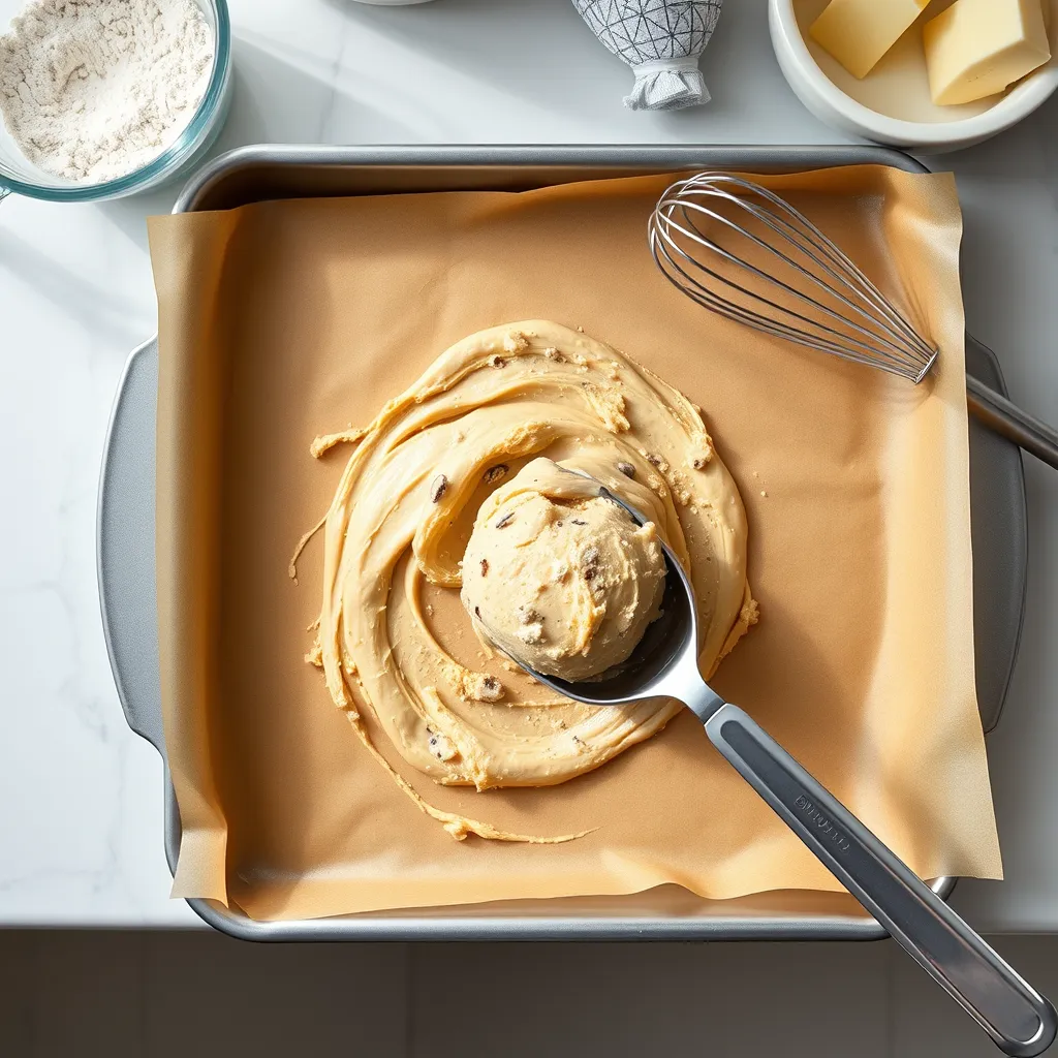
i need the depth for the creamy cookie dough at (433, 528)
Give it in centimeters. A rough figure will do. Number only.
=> 47
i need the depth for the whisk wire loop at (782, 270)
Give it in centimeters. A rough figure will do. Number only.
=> 48
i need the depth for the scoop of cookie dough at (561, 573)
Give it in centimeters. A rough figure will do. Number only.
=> 44
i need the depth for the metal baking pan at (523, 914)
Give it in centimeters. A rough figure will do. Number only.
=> 46
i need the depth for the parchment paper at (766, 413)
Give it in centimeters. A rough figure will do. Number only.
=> 48
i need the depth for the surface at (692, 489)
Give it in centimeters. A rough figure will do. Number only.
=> 48
